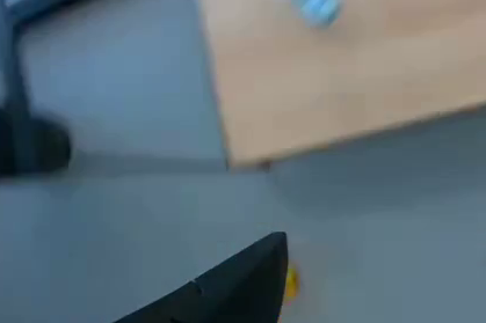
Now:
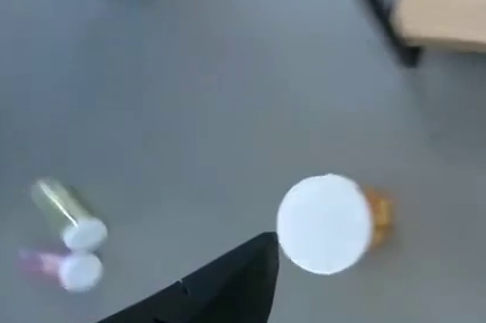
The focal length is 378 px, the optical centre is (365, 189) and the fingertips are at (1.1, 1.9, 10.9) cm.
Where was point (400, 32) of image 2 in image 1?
[233, 161]
